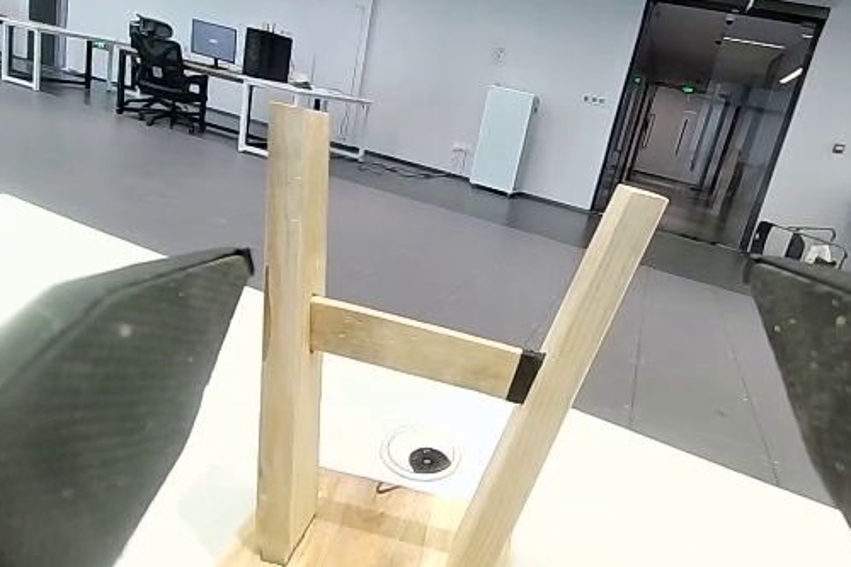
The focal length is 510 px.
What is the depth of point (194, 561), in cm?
24.9
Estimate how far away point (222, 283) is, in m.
0.085
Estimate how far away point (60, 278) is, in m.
0.491
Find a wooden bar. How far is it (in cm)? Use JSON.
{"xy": [610, 264], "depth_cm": 24.2}
